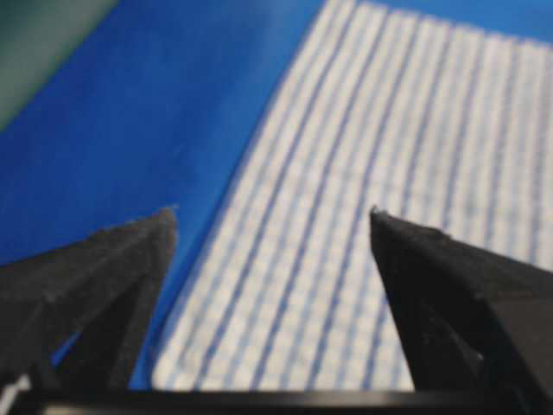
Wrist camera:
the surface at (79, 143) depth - 39.4 cm.
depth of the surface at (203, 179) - 37.9 cm.
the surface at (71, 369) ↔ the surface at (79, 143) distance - 29.3 cm.
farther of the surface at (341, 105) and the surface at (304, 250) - The surface at (341, 105).
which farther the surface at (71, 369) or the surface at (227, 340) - The surface at (227, 340).
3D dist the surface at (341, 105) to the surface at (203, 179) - 12.2 cm.
